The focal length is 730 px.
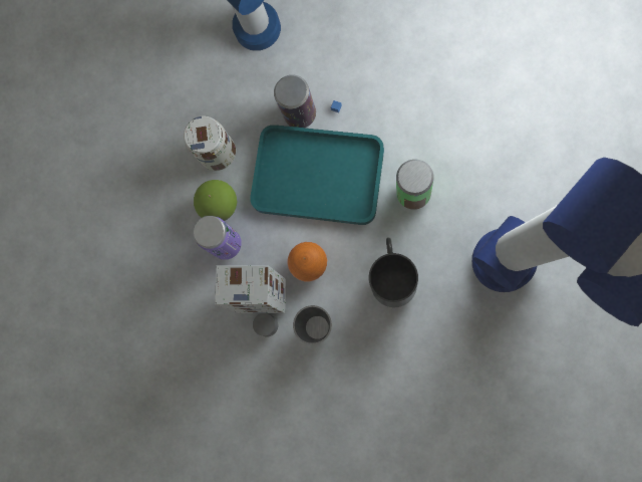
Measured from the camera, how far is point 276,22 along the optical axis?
146.4 centimetres

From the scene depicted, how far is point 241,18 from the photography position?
1405mm

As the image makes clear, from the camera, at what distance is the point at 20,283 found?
146.2 cm

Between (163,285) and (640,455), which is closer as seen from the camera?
(640,455)

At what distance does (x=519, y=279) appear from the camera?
1.239 metres

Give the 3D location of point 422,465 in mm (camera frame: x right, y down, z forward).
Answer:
(184, 404, 1319)

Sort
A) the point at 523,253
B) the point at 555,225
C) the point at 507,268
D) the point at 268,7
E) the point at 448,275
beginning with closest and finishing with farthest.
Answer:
the point at 555,225, the point at 523,253, the point at 507,268, the point at 448,275, the point at 268,7

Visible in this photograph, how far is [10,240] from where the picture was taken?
4.859 ft

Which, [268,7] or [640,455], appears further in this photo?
[268,7]

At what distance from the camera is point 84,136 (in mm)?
1503

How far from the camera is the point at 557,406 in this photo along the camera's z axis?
1312mm

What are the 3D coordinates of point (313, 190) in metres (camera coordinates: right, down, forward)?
(-0.015, -0.099, 1.428)

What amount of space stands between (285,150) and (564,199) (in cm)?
72.7

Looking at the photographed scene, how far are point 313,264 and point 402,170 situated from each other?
9.26 inches

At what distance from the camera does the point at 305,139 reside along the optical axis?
4.750 feet

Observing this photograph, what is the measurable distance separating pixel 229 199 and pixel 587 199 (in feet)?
2.460

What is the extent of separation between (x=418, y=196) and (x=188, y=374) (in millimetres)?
549
